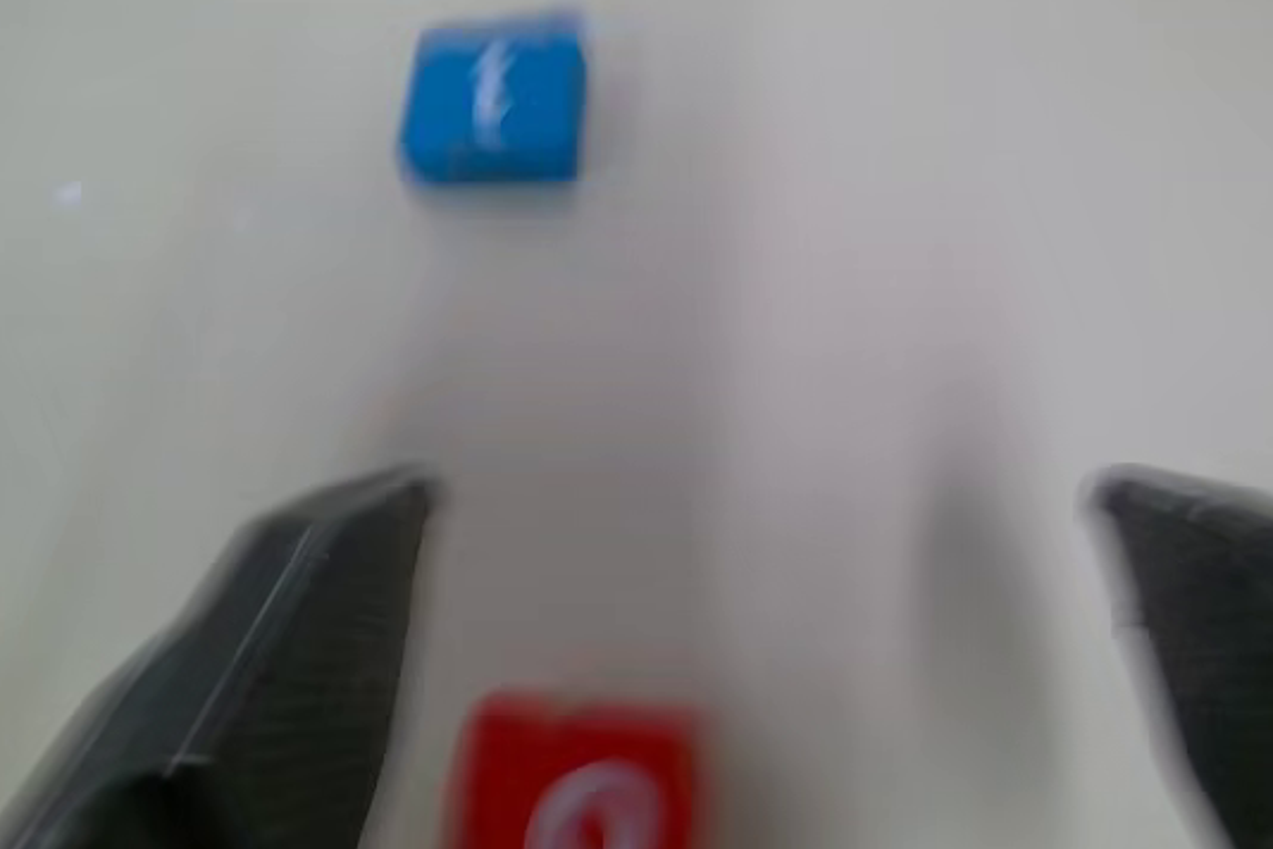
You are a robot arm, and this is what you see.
width of the block near (x=497, y=89), in millimeters?
Answer: roughly 31 millimetres
